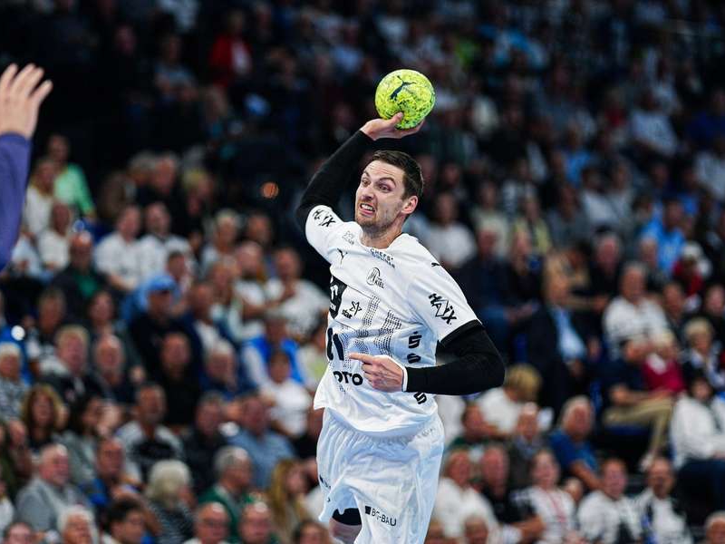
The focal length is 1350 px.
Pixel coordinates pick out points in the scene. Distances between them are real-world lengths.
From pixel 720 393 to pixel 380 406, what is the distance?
10066 millimetres

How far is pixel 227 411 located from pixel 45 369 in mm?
2062

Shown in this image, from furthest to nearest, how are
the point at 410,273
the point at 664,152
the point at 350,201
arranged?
1. the point at 664,152
2. the point at 350,201
3. the point at 410,273

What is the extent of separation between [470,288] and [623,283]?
2054 millimetres

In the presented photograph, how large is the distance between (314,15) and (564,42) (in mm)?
5953

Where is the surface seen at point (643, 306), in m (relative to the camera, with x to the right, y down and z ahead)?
(3.73, 0.46, 17.90)

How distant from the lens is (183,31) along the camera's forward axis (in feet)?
64.0

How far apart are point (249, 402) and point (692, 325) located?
21.2ft

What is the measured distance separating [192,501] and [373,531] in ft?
19.9

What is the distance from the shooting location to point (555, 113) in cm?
2308

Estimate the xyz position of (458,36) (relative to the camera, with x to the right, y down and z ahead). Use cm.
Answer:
(164, -403, 2318)

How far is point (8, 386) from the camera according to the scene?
13149 mm

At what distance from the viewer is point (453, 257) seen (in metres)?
18.7

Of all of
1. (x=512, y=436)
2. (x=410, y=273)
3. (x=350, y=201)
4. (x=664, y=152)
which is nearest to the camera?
(x=410, y=273)

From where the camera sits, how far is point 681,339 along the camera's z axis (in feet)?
58.9

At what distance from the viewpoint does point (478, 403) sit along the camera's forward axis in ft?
52.1

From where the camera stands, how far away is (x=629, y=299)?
58.8ft

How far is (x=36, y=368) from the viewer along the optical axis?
13782mm

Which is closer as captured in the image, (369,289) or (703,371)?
(369,289)

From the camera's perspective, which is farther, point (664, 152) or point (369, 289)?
point (664, 152)

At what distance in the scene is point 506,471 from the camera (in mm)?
14691

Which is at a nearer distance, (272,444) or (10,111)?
(10,111)

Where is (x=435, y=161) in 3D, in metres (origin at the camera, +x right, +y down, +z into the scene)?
(1.08, -1.63, 19.97)
